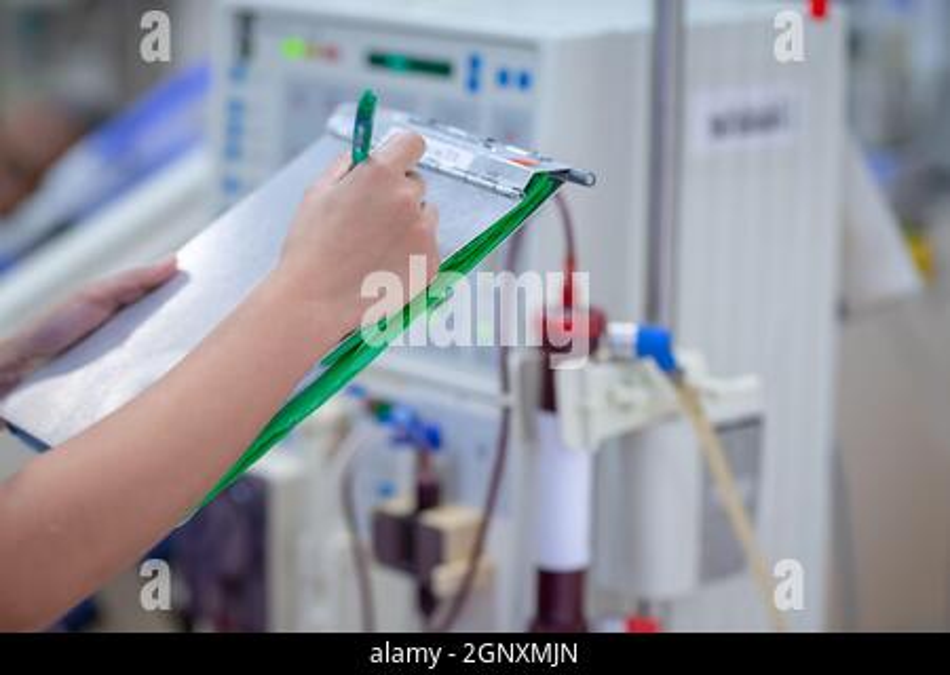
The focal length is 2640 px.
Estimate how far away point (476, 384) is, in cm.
224.7
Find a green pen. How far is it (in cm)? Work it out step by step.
Pixel: (364, 127)
Opposite edges: (351, 169), (370, 89)
Span in pixels = √((370 - 351)² + (169 - 89)²) = 82 px
Actual span ≈ 5.3 cm
Distance from the camera = focal length × actual span / span in pixels = 2640 × 5.3 / 82 = 170.6 cm
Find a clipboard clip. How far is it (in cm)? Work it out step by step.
Pixel: (465, 152)
Opposite edges: (332, 117), (592, 186)
Span in pixels = √((592 - 332)² + (186 - 117)²) = 269 px
Actual span ≈ 18.2 cm
Distance from the camera = focal length × actual span / span in pixels = 2640 × 18.2 / 269 = 178.6 cm
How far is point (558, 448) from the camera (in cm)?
207.8
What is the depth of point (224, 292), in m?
1.87
